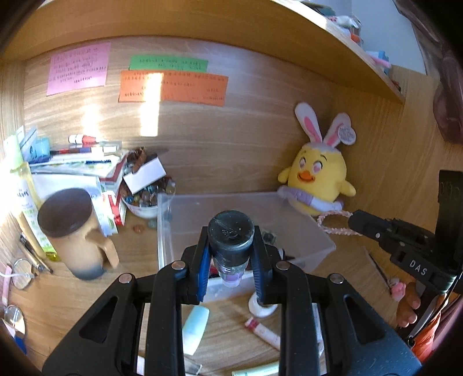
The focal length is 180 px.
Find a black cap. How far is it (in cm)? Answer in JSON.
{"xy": [230, 230], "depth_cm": 9.8}
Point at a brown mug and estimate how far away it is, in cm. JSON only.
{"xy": [95, 256], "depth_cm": 17.2}
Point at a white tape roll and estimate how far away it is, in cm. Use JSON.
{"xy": [257, 311], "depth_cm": 19.3}
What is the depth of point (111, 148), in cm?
25.3
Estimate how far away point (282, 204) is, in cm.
37.2
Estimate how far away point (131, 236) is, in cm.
27.9
